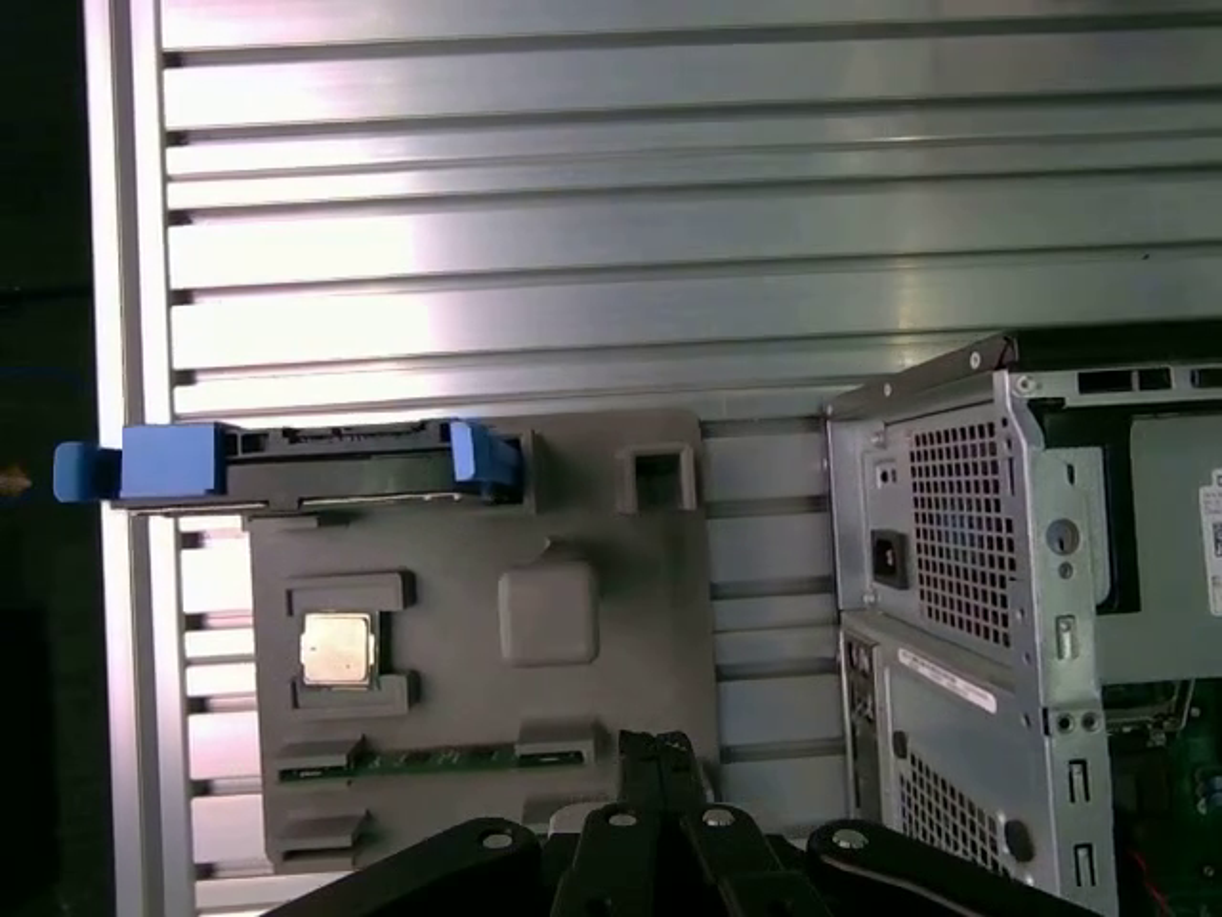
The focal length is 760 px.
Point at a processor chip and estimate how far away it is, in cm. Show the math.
Location: (337, 639)
Endpoints: (300, 649), (375, 649)
Apparent size = 375 - 300 = 75 px
True size: about 3.4 cm
Depth = focal length * true size / apparent size = 760 * 3.4 / 75 = 34.5 cm
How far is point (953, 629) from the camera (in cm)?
27.5
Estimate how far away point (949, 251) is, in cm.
37.7
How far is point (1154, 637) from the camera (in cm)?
21.4
